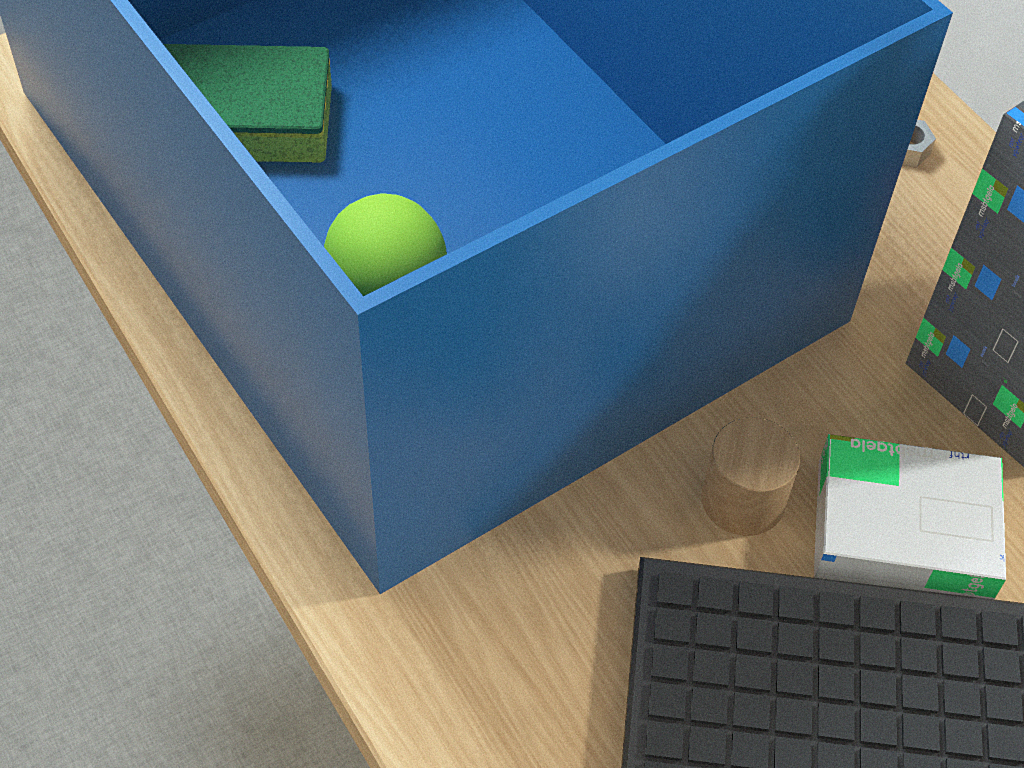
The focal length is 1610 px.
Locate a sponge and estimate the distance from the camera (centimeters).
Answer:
[265, 95], 91.3 centimeters

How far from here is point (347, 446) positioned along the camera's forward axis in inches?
27.26

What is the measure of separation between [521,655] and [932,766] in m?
0.19

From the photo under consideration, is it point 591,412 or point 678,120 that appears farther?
point 678,120

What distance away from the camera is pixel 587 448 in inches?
31.15

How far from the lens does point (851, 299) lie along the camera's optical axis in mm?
854

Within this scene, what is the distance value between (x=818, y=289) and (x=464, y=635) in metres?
0.25

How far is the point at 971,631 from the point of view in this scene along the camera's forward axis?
750 millimetres

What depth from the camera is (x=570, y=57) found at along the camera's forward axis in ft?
3.22

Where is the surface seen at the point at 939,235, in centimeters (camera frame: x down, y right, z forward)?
(-8.4, 24.2, 91.1)

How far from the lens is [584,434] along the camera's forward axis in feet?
2.55

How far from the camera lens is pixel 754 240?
2.419 feet

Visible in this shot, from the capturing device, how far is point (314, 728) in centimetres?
140.1

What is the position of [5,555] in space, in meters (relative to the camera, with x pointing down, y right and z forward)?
(0.159, -0.469, 1.489)

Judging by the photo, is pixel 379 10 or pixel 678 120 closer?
pixel 678 120

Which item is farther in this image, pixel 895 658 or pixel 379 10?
pixel 379 10

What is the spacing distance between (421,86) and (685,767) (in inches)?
17.68

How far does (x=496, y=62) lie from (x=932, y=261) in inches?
11.26
